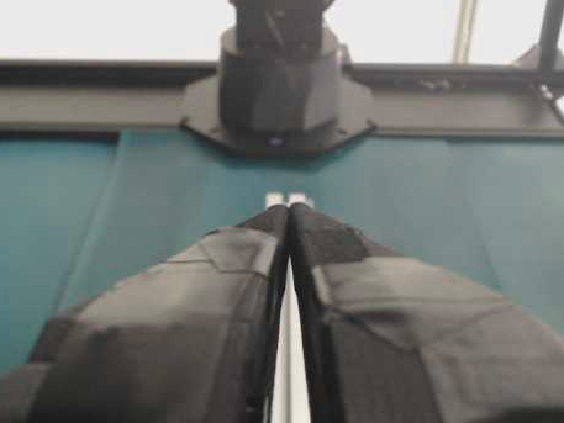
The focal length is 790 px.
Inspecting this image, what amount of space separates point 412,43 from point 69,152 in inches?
24.11

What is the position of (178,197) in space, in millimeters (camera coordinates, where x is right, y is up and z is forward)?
(-89, 12, 672)

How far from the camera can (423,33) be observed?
1.16 metres

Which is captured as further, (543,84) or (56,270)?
(543,84)

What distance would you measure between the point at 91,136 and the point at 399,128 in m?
0.31

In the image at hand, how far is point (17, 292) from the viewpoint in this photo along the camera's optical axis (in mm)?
571

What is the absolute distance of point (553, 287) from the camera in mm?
584

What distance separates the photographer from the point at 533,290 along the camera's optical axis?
58.1cm

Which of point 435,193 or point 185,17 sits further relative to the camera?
point 185,17

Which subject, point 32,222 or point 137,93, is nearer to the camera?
point 32,222

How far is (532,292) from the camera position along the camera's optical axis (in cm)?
57.8

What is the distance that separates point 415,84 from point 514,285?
1.267ft

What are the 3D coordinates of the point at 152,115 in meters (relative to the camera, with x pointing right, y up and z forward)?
(-0.138, 0.102, 0.832)

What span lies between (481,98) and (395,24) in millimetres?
316

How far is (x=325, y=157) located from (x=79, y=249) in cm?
24.9

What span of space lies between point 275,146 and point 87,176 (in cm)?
17.5

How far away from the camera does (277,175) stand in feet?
2.32

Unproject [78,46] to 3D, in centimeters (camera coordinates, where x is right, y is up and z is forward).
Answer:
(-30.5, 24.7, 116.9)

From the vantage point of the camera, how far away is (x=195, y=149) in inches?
29.45

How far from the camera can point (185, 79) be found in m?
0.92

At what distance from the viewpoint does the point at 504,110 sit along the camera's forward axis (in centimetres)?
85.7
